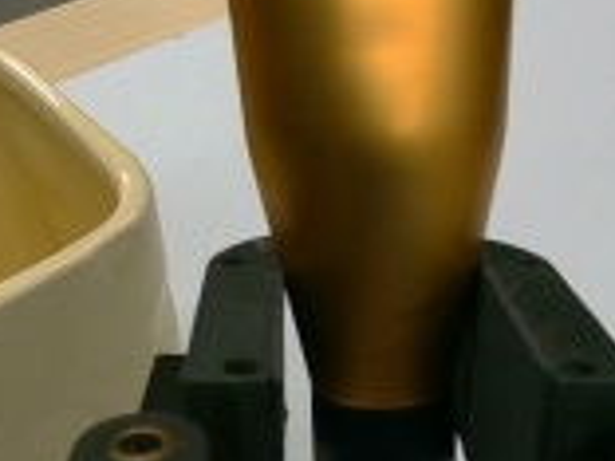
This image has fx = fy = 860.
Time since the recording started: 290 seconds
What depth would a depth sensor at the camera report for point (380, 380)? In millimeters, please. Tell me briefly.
86 mm, roughly.
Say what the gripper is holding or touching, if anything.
The gripper is holding a smooth, gold-coloured object that narrows to a dark end.
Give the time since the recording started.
290 seconds
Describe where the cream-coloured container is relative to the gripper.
The cream-coloured container is next to the gripper, on its left.
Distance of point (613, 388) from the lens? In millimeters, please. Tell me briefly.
Somewhere near 70 mm.
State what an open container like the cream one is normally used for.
It is normally used for holding or storing things.
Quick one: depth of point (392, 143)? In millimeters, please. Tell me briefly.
74 mm from the camera.
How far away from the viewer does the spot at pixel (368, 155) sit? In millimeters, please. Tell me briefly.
I'd estimate 74 mm.
